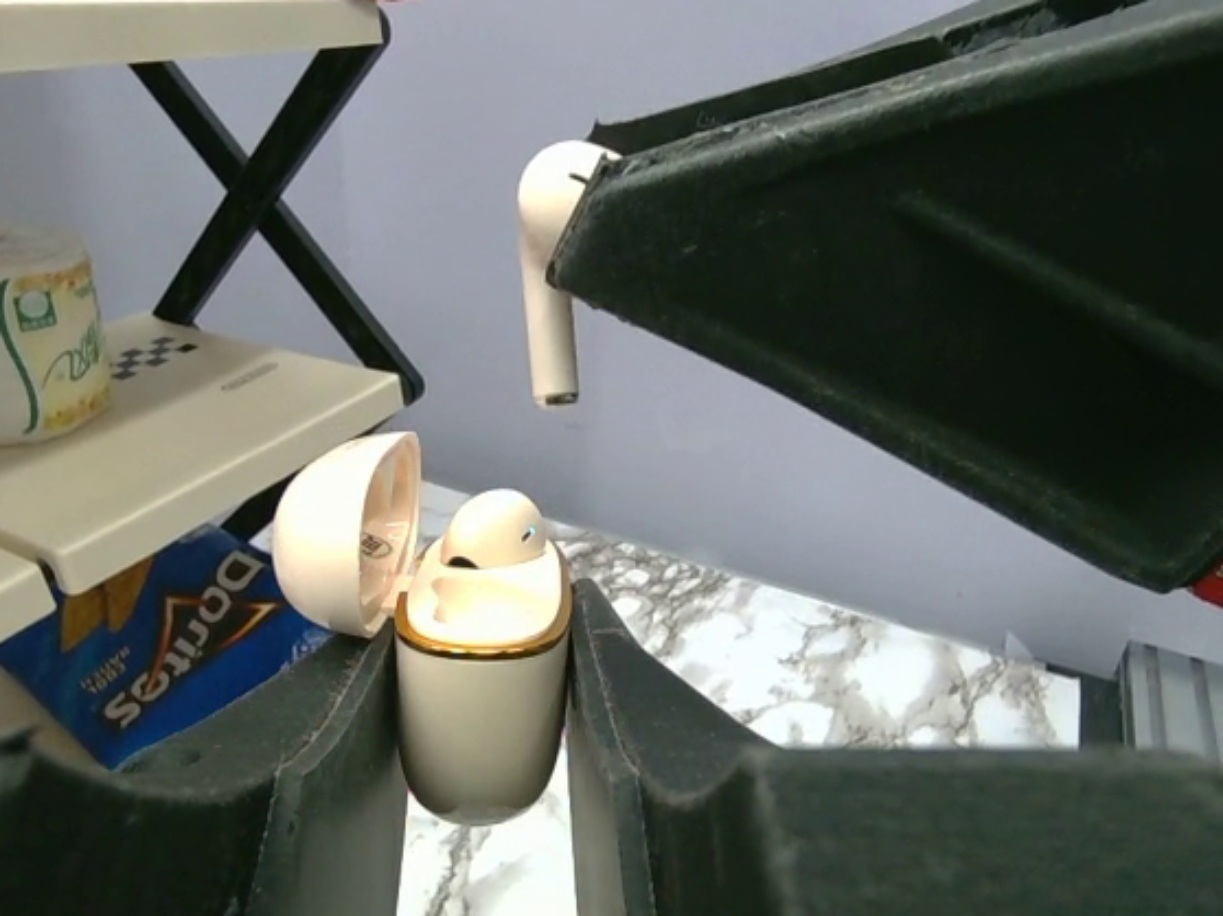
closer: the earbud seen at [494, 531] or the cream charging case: The cream charging case.
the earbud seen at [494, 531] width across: 1.5 centimetres.
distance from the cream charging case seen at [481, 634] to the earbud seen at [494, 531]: 2.6 centimetres.
